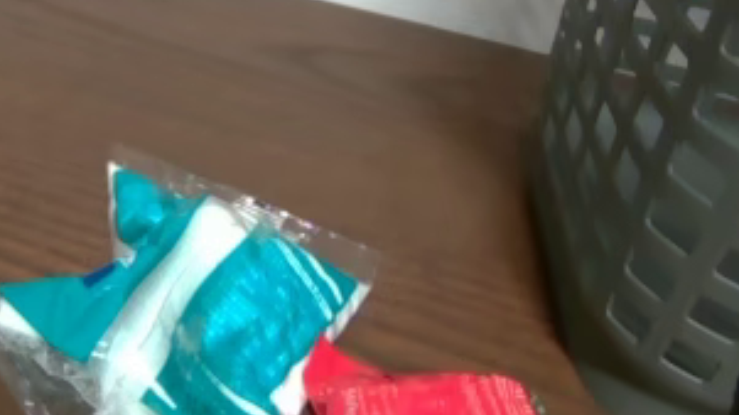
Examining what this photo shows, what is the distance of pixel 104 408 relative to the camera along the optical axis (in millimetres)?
214

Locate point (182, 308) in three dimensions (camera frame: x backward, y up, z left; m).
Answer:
(-0.250, -0.031, 0.059)

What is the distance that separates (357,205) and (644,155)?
0.510ft

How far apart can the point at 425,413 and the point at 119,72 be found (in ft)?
0.925

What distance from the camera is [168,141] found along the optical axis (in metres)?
0.408

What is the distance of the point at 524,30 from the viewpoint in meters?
0.609

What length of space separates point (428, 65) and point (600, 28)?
8.03 inches

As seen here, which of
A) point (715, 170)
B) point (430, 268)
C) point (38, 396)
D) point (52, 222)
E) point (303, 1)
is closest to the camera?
point (38, 396)

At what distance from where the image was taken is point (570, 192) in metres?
0.374

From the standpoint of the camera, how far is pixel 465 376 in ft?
0.933

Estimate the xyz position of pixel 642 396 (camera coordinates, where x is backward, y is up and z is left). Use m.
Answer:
(-0.324, -0.071, -0.103)

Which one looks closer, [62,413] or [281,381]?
[62,413]

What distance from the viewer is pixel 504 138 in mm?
500

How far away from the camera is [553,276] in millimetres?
391

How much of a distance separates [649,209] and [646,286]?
0.029 meters

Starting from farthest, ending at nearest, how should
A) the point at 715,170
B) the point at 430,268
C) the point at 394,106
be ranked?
the point at 394,106 > the point at 430,268 > the point at 715,170

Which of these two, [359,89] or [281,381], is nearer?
[281,381]

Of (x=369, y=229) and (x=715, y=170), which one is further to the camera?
(x=369, y=229)

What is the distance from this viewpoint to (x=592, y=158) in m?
0.350

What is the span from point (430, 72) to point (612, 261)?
0.263m

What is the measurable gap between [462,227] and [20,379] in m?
0.250

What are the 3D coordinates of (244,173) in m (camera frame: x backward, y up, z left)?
(-0.405, 0.018, 0.064)

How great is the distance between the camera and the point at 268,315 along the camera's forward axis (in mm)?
282
